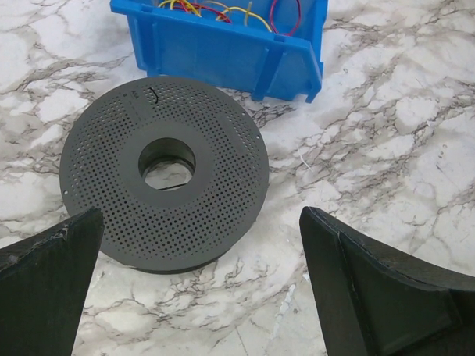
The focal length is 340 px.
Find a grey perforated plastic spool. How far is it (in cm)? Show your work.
Location: (164, 118)
Endpoints: (101, 97), (230, 247)
Size in pixels = sqrt((230 - 101)**2 + (247 - 97)**2) = 198 px
Actual size ~ 19.8 cm
Distance = focal length * actual size / size in pixels = 340 * 19.8 / 198 = 34.0 cm
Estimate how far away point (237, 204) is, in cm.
31.9
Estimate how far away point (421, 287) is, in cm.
6.4
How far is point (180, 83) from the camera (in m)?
0.36
